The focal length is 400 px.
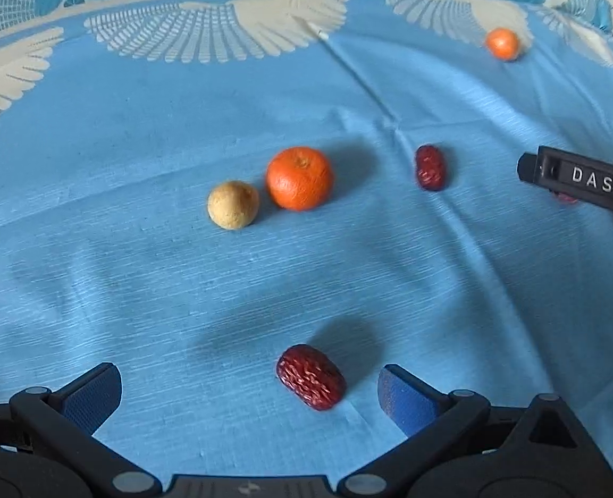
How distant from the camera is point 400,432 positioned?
157 millimetres

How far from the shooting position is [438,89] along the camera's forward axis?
0.982 ft

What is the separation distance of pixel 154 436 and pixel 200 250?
9.4cm

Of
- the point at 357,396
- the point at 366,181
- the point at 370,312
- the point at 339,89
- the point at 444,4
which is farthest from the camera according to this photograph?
the point at 444,4

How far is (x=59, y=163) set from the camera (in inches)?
8.50

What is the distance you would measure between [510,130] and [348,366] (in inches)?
9.41

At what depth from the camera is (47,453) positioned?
62 mm

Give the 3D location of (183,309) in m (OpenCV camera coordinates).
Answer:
(-0.057, 0.028, 0.176)

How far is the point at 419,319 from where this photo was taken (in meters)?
0.189

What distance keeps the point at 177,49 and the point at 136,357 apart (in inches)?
10.20

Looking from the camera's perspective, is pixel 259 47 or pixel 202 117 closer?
pixel 202 117

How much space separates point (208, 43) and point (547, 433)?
1.135ft

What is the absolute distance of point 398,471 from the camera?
0.064 meters

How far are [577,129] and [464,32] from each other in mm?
164

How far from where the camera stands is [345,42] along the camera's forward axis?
0.321m

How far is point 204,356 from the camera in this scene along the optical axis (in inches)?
6.52

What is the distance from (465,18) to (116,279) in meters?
0.472

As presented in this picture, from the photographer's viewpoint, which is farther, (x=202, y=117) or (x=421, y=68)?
(x=421, y=68)

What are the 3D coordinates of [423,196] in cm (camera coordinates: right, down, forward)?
(7.2, -3.2, 23.4)

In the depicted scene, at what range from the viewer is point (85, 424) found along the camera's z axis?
0.093 meters

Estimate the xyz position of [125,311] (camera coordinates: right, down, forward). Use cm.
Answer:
(-8.5, 2.9, 17.1)

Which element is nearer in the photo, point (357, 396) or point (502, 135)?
point (357, 396)

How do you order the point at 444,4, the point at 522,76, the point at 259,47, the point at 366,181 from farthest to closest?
the point at 444,4 → the point at 522,76 → the point at 259,47 → the point at 366,181
